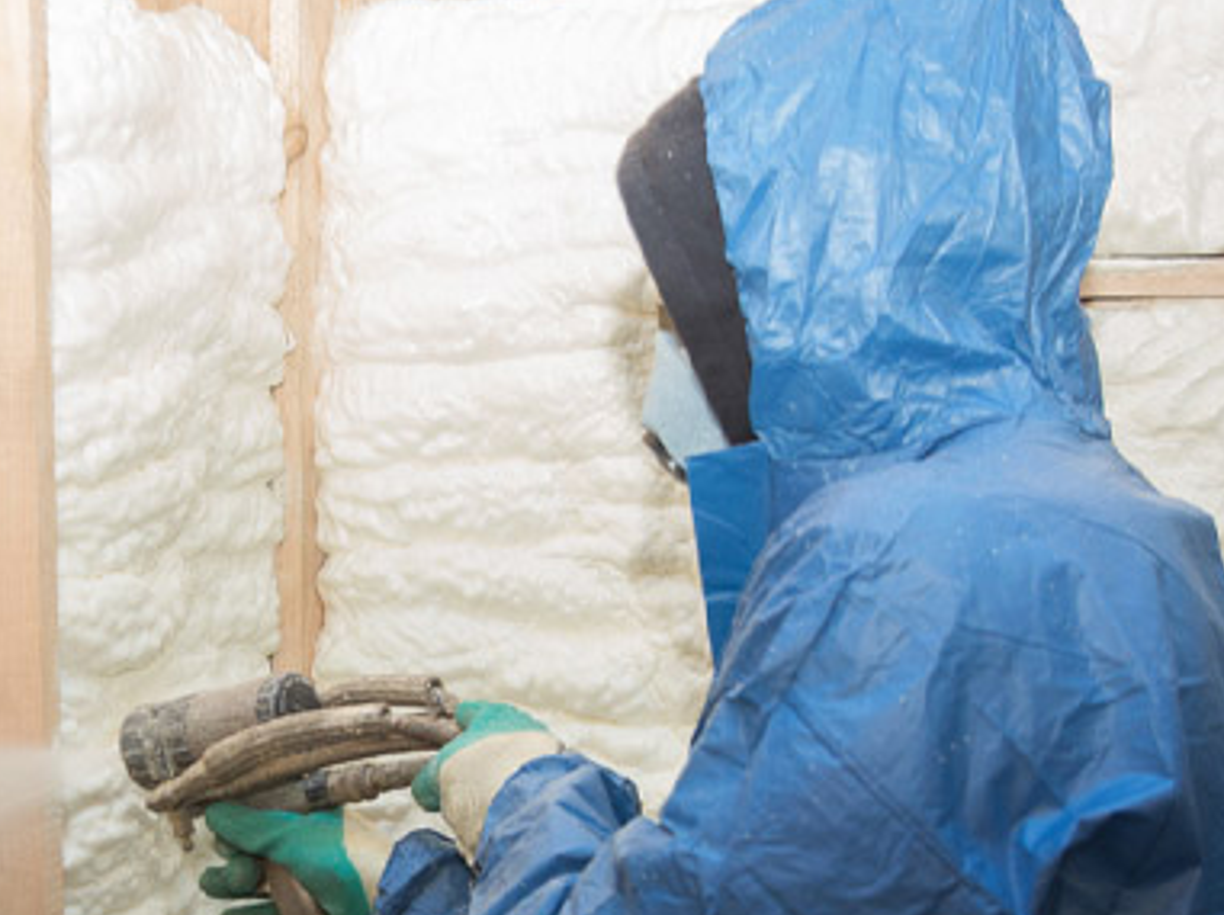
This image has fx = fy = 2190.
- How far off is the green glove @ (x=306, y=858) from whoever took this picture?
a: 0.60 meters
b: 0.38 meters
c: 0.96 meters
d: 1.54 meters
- d
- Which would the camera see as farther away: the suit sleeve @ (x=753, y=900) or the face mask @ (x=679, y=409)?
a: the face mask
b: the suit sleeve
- a
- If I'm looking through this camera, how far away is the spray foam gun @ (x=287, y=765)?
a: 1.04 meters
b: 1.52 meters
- b
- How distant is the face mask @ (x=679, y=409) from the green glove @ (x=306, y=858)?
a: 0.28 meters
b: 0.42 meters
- b
